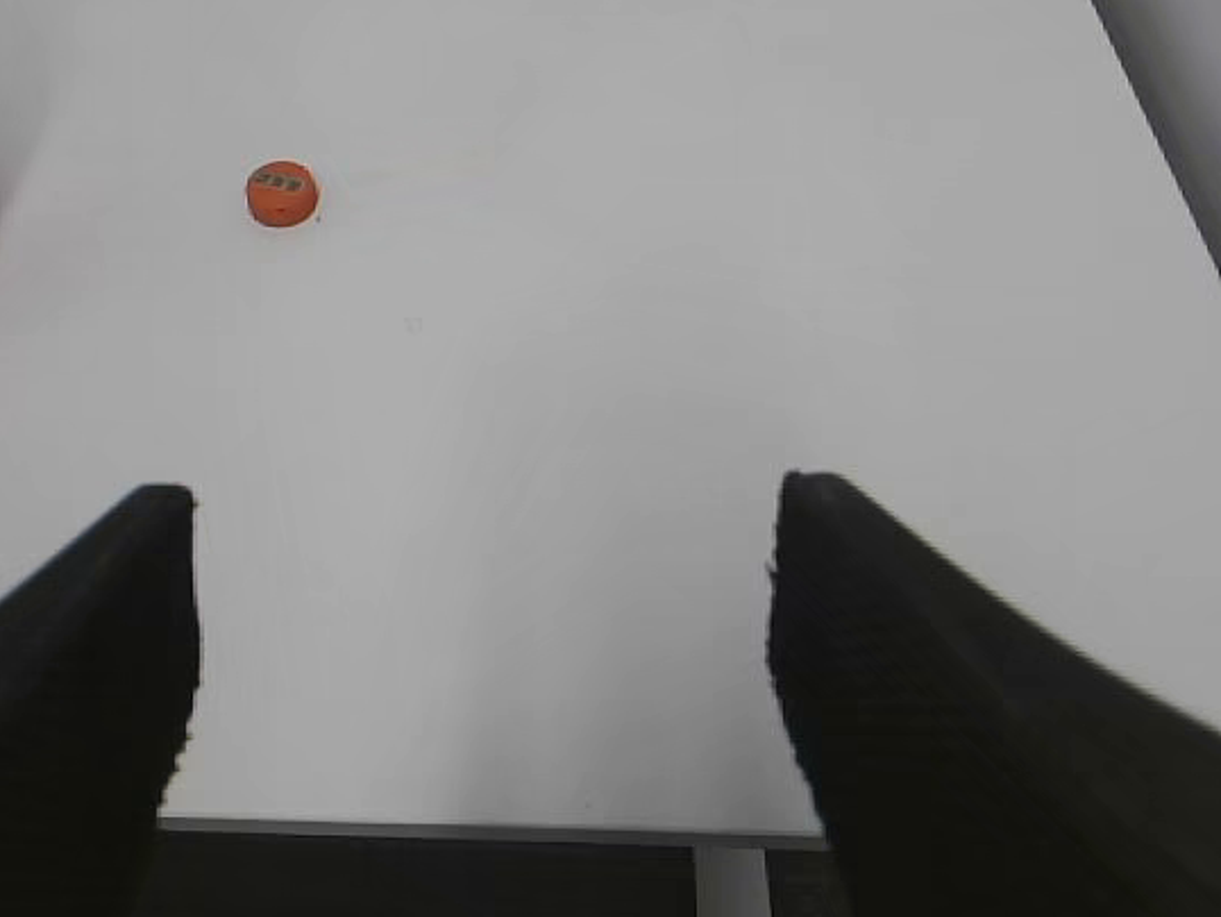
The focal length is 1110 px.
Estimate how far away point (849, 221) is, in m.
0.470
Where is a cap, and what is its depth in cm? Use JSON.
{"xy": [284, 189], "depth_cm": 47.2}
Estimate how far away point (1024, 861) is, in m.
0.069
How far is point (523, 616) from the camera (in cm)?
37.0
